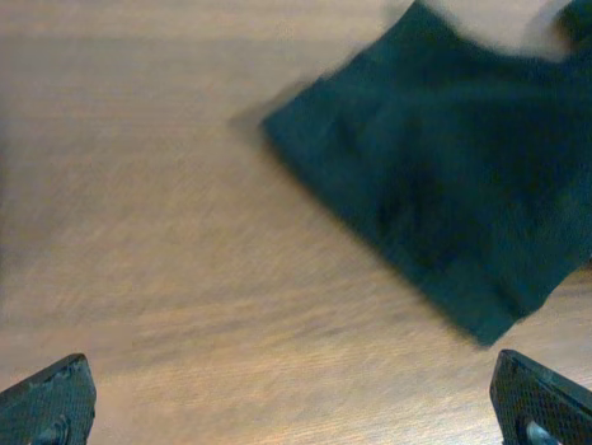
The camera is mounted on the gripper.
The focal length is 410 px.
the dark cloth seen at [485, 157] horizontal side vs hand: right
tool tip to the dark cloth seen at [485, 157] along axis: 25.4 cm
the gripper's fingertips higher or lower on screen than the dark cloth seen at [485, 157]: lower
